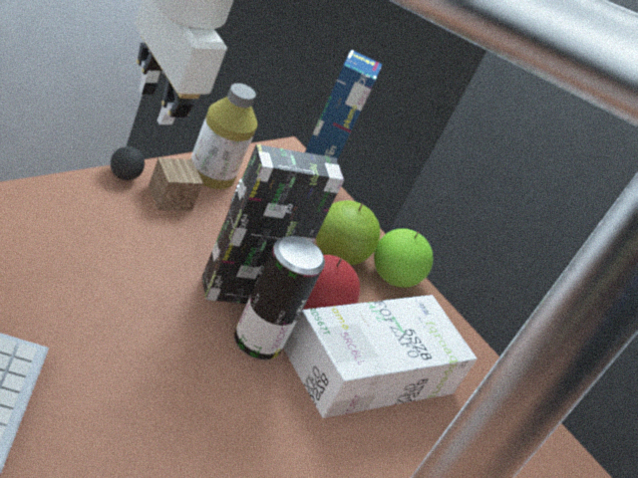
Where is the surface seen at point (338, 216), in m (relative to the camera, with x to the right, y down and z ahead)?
(0.023, -0.026, 1.176)

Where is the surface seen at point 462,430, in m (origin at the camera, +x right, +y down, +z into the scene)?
(0.095, 0.128, 0.676)

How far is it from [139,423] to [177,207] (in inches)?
12.62

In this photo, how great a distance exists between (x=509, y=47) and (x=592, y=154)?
901 mm

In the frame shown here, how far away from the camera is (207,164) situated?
121.6cm

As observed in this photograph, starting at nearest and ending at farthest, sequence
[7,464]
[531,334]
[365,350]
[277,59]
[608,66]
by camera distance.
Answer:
[608,66]
[531,334]
[7,464]
[365,350]
[277,59]

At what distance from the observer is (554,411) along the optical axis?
2.077 ft

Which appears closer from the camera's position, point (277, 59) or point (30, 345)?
point (30, 345)

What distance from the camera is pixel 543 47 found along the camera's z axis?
58.8cm

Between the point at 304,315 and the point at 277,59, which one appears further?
the point at 277,59

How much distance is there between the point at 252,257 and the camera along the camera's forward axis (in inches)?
41.60

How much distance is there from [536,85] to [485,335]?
423 mm

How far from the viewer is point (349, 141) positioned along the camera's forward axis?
2.855m

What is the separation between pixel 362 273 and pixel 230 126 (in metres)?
0.234

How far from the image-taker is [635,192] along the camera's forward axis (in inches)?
21.77

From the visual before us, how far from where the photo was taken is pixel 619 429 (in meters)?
1.520

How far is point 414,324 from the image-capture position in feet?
3.571
